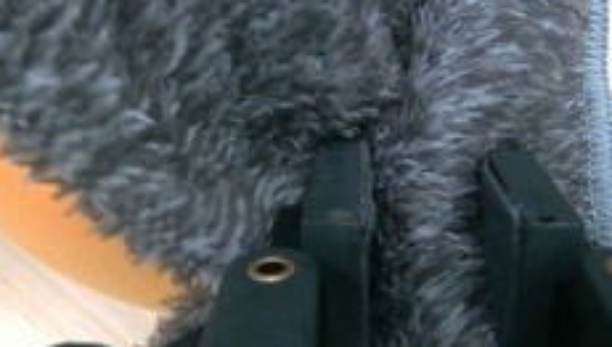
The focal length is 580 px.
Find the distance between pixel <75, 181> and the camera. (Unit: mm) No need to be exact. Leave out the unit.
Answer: 84
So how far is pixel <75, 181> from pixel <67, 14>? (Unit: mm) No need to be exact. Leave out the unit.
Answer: 23
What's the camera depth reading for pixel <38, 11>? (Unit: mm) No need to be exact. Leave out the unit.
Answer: 78
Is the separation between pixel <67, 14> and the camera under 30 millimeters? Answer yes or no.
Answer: No.
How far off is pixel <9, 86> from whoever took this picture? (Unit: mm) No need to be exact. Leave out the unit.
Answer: 79
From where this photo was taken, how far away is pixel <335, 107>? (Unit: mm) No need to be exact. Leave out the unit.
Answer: 91
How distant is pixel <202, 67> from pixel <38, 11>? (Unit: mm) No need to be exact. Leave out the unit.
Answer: 22
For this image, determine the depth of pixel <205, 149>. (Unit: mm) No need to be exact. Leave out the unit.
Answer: 89
